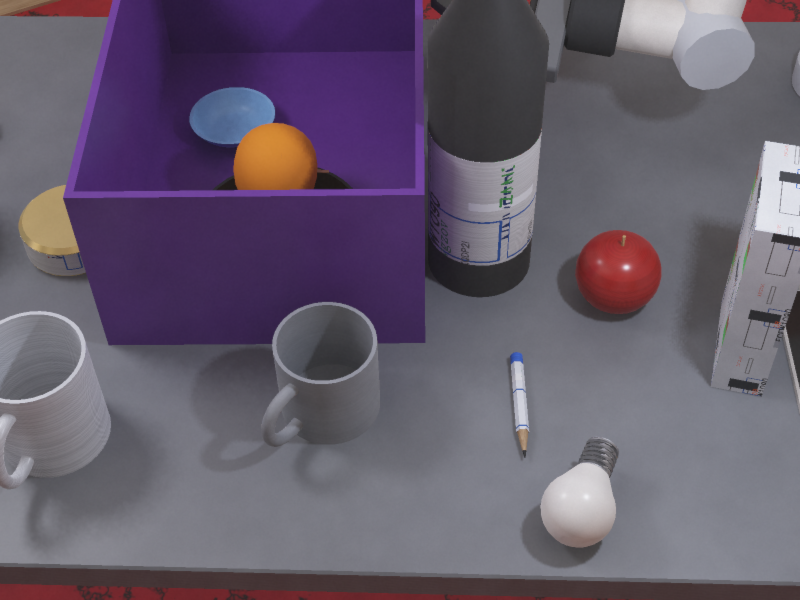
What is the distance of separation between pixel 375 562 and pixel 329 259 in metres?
0.228

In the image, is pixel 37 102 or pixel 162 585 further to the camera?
pixel 37 102

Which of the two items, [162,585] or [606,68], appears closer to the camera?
[162,585]

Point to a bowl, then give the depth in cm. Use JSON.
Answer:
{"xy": [230, 115], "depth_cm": 121.0}

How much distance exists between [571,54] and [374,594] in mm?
731

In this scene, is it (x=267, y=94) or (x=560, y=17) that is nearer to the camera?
(x=560, y=17)

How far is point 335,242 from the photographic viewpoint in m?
0.944

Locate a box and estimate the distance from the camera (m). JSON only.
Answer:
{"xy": [761, 275], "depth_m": 0.894}

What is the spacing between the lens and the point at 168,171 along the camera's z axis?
116.7cm

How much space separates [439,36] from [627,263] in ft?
0.799

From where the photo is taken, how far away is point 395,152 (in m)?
1.178

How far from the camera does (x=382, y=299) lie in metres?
0.993

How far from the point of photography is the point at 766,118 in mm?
1204

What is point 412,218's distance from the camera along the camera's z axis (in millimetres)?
924

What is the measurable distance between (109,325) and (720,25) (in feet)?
1.789

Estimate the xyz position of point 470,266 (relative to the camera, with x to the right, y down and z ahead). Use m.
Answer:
(0.058, -0.027, 1.037)

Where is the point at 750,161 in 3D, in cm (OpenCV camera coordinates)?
(32.3, -12.8, 116.6)

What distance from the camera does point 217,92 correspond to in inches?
47.55

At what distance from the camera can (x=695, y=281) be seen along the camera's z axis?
3.518 ft
